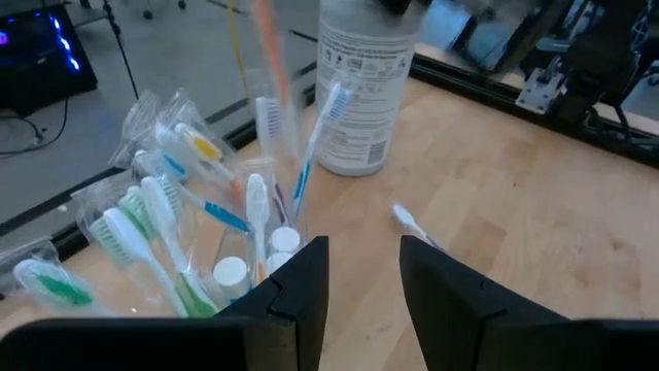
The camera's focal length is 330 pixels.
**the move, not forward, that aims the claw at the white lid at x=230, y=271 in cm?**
7.9 centimetres to the left and 7.3 centimetres down

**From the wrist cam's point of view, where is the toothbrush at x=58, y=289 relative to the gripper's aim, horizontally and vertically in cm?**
11.3 centimetres to the left and 2.3 centimetres down

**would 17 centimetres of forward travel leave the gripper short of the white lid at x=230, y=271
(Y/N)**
N

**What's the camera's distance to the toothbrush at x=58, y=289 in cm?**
12.4 centimetres

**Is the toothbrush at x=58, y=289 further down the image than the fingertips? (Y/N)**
Y

